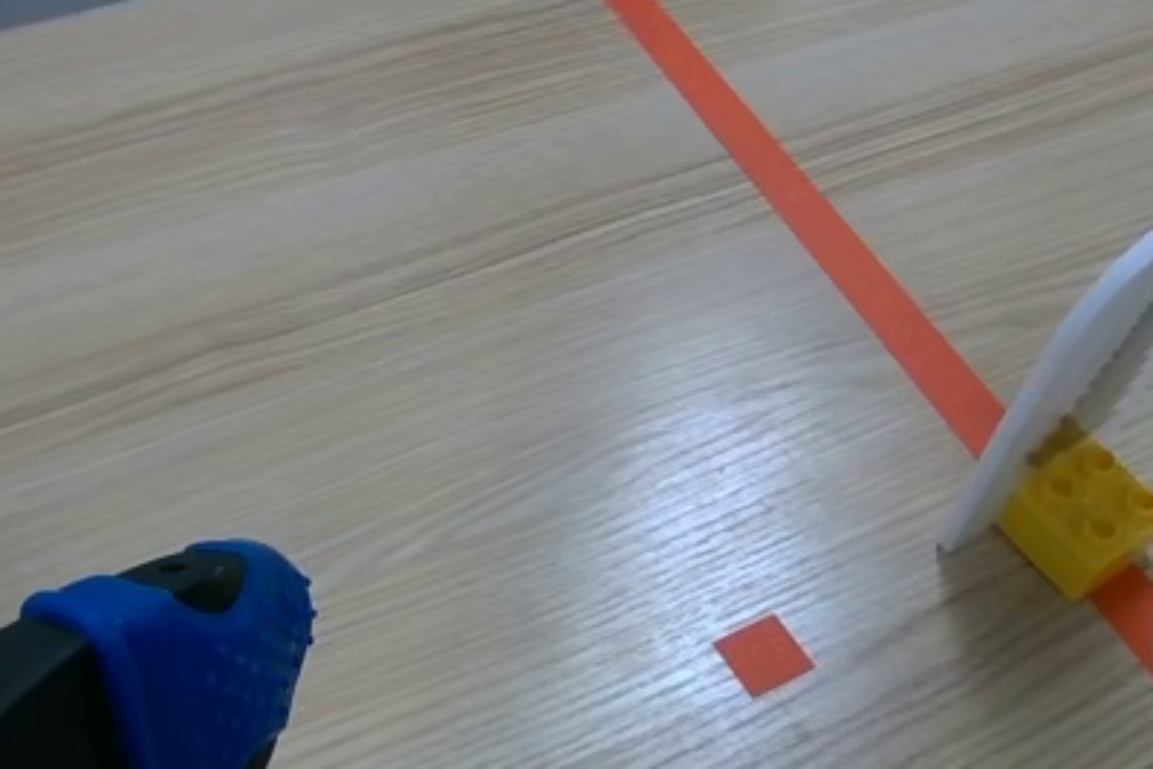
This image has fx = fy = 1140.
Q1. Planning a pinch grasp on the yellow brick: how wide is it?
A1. I'd say 1.4 inches.

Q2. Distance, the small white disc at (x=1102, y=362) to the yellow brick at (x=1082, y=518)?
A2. 1.8 inches or so.

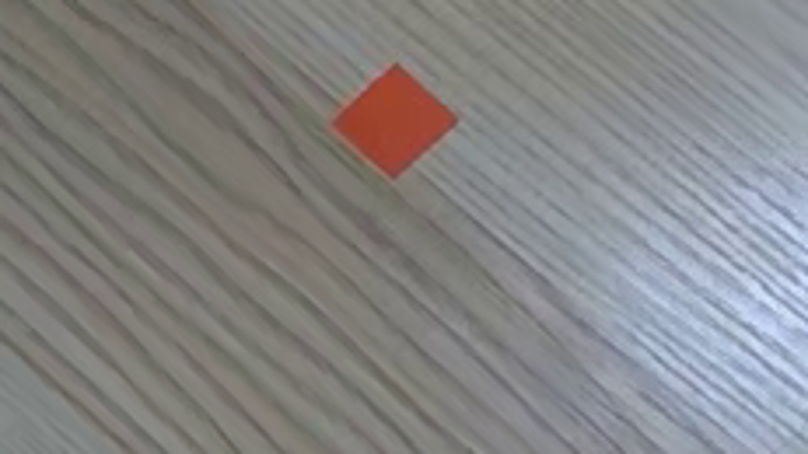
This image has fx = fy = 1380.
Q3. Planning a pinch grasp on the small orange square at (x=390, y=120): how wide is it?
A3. I'd say 0.8 inches.

